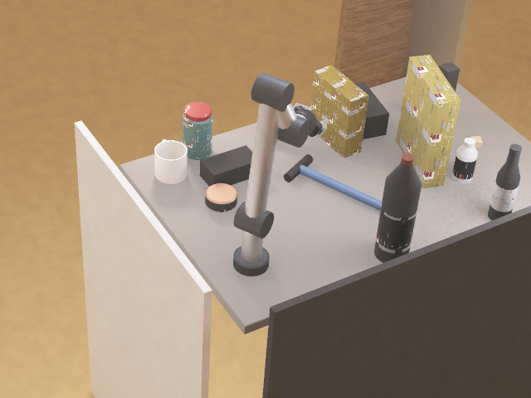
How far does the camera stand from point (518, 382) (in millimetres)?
3311

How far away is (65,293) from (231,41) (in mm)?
1767

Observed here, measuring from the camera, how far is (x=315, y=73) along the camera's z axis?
316.8cm

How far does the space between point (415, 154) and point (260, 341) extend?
1.028 metres

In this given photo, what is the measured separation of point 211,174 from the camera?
3.027 meters

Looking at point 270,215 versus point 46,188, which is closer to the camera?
point 270,215

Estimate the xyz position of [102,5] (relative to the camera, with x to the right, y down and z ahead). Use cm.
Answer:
(-78.1, -92.8, 545.7)

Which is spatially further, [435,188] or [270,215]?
[435,188]

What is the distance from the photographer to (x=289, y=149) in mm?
3210

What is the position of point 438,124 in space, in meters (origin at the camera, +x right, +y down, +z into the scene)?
(0.452, -0.194, 2.974)

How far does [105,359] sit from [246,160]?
0.782m

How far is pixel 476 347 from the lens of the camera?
3.053m

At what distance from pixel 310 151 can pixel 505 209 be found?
22.57 inches

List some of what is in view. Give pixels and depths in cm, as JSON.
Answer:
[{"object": "box", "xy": [427, 119], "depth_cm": 301.6}]

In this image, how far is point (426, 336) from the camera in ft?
9.447

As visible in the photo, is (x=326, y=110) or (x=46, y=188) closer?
(x=326, y=110)

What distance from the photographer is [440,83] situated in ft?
9.824

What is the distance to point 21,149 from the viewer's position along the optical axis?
4.571 metres
